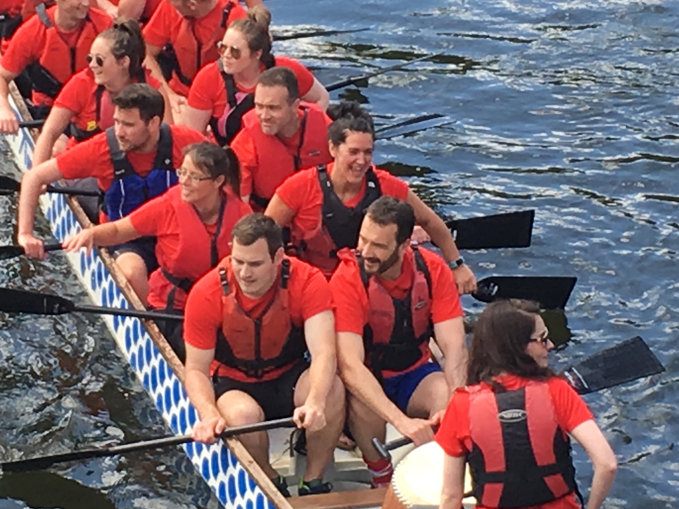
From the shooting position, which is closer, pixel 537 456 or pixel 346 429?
pixel 537 456

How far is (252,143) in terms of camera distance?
11.5 meters

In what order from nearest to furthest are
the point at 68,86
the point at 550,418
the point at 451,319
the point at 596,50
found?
the point at 550,418
the point at 451,319
the point at 68,86
the point at 596,50

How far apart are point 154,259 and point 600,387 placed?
332 centimetres

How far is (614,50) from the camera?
16079mm

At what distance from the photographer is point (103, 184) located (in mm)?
11982

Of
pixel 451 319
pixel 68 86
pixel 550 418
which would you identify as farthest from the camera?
pixel 68 86

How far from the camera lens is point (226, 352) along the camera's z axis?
10273 millimetres

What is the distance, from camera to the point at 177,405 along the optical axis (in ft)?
36.0

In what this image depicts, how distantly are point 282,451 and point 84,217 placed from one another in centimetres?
283

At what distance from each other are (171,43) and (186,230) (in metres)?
2.99

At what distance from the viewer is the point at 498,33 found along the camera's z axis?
53.7 feet

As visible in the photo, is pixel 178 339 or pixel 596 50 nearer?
pixel 178 339

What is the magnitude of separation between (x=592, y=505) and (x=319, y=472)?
2304 mm

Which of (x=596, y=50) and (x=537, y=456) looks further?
(x=596, y=50)

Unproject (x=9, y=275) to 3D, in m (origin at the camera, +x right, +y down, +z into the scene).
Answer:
(-2.55, 0.17, 13.24)

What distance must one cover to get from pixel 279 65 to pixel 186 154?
5.40 ft

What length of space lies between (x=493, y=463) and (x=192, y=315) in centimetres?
245

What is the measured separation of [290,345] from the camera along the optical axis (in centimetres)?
1033

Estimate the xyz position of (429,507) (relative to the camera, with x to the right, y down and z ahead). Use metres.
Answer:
(0.44, 1.25, 8.75)

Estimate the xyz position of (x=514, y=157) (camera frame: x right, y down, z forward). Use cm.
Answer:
(144, -81, 1452)

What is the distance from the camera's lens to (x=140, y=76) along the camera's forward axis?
12.6 metres

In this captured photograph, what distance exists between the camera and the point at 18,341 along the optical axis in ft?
40.6
